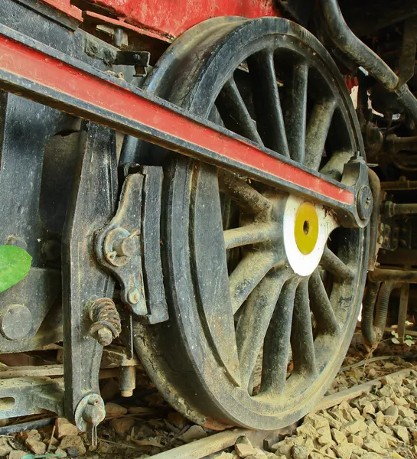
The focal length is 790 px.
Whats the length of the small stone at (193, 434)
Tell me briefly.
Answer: I'd put the small stone at (193, 434) at 0.09 m.
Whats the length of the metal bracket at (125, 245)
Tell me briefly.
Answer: I'd put the metal bracket at (125, 245) at 0.34 m.
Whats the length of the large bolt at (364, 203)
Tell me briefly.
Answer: I'd put the large bolt at (364, 203) at 0.12 m.
